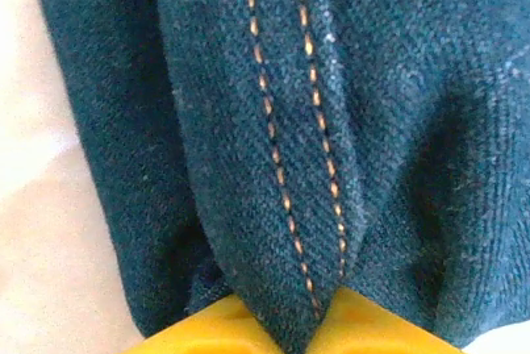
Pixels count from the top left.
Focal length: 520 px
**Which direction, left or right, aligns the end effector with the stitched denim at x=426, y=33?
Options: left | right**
right

